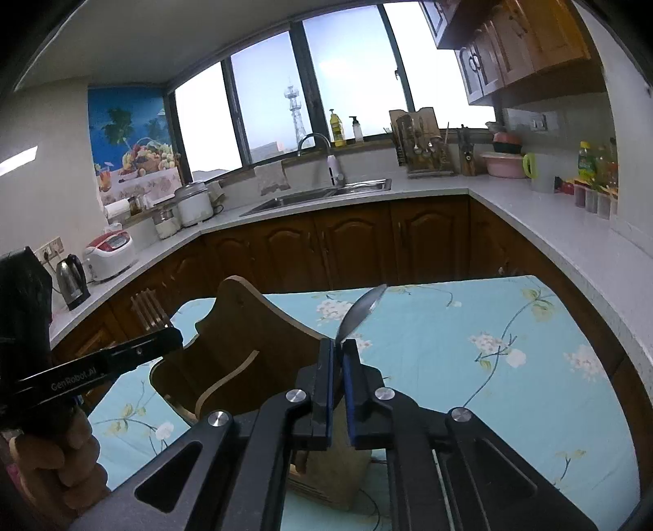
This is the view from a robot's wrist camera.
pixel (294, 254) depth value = 126.1 cm
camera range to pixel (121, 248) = 89.2 cm
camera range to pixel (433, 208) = 99.2 cm
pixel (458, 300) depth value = 36.4 cm
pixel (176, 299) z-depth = 114.3 cm
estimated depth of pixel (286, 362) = 15.2 cm
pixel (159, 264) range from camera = 105.4 cm
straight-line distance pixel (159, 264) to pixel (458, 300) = 127.5 cm
